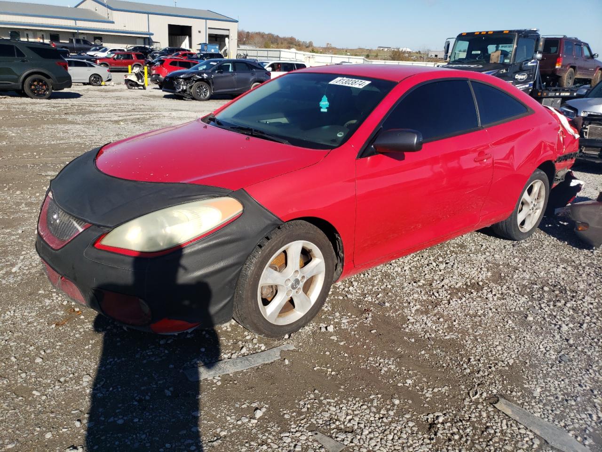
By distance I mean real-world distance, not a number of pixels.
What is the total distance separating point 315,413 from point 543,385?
136 cm

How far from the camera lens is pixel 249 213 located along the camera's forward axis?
109 inches

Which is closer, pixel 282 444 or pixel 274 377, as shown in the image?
pixel 282 444

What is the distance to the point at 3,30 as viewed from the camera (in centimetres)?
5503

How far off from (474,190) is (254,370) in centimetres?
237

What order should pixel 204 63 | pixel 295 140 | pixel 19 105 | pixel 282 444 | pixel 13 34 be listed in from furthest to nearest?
pixel 13 34
pixel 204 63
pixel 19 105
pixel 295 140
pixel 282 444

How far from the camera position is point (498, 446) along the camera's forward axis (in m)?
2.42

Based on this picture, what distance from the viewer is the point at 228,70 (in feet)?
62.1

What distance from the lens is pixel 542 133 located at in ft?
15.6

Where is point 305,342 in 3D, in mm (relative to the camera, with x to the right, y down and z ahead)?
(29, 741, 3199)

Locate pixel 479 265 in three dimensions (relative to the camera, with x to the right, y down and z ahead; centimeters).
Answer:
(161, 35, 452)

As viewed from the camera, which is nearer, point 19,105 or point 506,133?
point 506,133

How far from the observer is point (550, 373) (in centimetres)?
301

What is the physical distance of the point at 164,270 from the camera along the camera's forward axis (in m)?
2.57

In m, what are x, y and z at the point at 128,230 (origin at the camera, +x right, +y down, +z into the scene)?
(-0.91, 0.02, 2.64)

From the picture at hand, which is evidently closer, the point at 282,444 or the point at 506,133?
the point at 282,444

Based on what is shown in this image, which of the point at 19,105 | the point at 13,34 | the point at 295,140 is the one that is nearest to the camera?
the point at 295,140

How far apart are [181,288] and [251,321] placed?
0.52 metres

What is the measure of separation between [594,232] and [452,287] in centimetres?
190

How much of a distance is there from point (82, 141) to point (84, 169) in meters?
6.66

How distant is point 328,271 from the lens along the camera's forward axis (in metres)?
3.28

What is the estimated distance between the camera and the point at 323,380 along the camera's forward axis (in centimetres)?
282

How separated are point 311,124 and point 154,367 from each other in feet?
6.44
